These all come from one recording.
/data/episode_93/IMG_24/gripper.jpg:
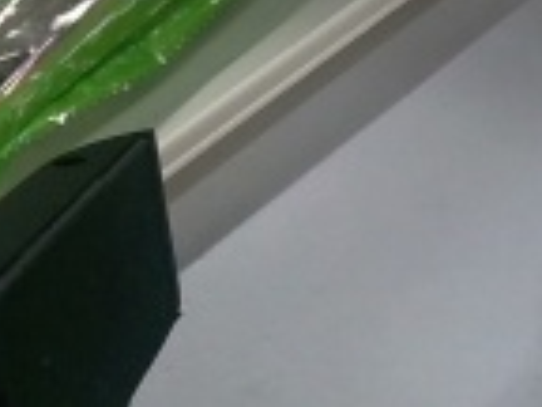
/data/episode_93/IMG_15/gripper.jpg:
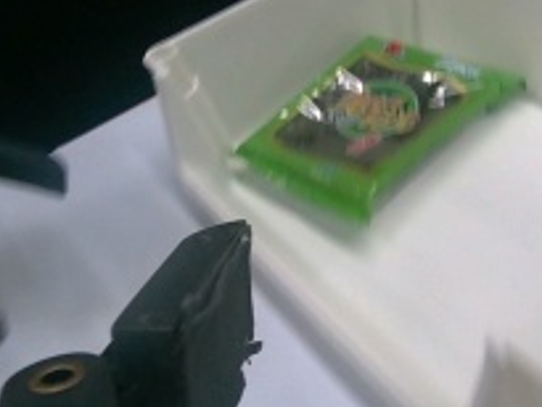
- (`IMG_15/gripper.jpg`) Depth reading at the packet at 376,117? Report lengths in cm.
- About 33.3 cm
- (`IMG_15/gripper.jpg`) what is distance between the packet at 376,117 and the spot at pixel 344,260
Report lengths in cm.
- About 9.3 cm
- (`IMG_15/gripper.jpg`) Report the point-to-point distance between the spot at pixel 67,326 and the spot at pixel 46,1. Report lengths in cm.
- About 83.1 cm
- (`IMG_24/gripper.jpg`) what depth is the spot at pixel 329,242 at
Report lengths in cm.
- About 18.8 cm
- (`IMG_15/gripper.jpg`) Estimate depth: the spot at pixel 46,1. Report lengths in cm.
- About 100.7 cm
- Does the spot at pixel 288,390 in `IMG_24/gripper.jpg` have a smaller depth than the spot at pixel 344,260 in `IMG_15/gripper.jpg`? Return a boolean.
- True
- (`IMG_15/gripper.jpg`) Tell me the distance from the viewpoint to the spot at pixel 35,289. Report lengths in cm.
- About 34.3 cm
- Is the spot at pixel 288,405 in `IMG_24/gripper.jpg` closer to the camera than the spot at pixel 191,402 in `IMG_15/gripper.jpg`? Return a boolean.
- False
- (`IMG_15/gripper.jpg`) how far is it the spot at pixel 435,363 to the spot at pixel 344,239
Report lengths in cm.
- About 8.7 cm
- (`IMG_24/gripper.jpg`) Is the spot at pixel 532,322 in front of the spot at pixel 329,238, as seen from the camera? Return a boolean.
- True
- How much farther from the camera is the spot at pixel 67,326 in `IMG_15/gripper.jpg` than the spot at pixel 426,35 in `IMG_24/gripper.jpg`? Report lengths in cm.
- 9.4 cm
